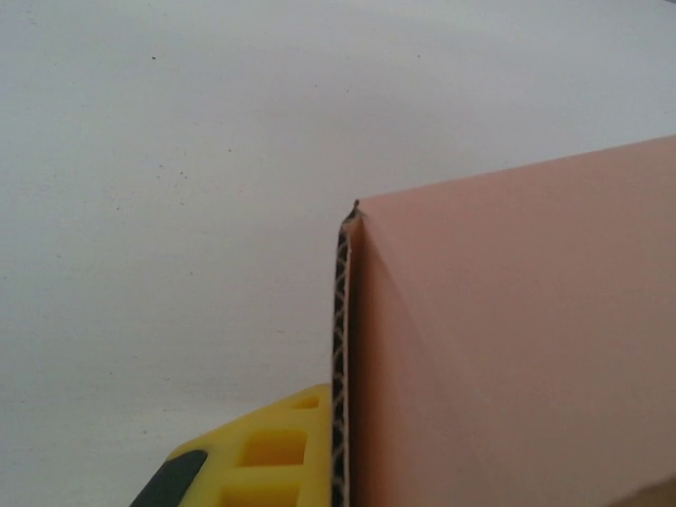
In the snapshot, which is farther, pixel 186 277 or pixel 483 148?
pixel 483 148

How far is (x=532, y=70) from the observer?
0.32 meters

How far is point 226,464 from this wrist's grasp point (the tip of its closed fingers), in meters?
0.04

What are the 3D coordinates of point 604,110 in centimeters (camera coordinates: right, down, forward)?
(21.6, -11.4, 32.8)

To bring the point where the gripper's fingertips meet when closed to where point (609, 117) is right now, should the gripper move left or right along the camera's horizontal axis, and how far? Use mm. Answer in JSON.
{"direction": "right", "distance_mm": 218}

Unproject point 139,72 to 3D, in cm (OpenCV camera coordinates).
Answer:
(-10.0, -9.3, 21.0)

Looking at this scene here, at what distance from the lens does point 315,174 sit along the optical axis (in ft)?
0.72

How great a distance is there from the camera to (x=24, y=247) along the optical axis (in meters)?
0.17

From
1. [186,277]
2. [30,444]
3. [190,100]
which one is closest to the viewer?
[30,444]

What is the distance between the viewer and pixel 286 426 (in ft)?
0.23

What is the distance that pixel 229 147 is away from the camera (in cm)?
21.0

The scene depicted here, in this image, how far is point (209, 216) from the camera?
0.638 ft

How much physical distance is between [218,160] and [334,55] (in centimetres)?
10.8

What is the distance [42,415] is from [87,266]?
5.8 centimetres

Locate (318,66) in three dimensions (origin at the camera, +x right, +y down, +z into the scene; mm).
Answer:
(-10, -113, 248)

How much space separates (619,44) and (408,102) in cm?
25.6

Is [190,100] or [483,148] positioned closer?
[190,100]

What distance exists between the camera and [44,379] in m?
0.15

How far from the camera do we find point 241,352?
17.7 cm

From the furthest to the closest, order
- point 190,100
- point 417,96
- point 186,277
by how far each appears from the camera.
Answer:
point 417,96
point 190,100
point 186,277

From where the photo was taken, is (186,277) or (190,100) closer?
(186,277)

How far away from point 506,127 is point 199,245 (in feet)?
0.72

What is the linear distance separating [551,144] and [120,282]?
0.939 ft

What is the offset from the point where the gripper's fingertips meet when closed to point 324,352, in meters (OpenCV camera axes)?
(-0.006, 0.010, 0.095)

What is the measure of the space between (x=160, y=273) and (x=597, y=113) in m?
0.34

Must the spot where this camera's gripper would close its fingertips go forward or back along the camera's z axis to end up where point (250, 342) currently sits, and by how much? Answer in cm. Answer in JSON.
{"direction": "forward", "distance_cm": 8.7}

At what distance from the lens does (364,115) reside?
0.25 m
